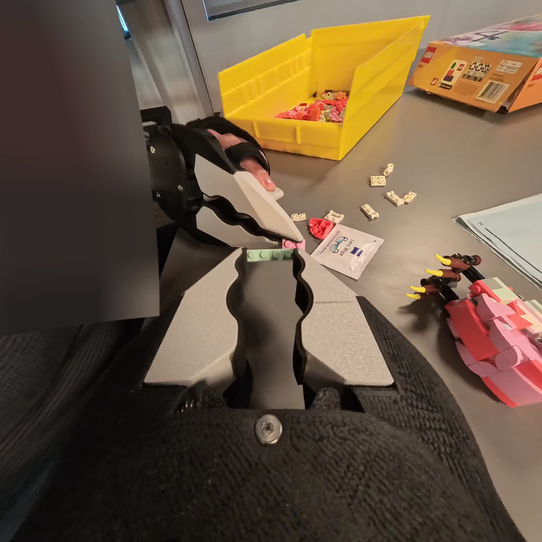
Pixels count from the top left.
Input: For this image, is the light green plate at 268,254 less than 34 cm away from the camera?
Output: Yes
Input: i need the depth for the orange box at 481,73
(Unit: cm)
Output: 33.6
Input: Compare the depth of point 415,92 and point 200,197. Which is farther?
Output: point 415,92
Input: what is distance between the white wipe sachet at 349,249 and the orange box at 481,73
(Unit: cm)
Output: 37.7
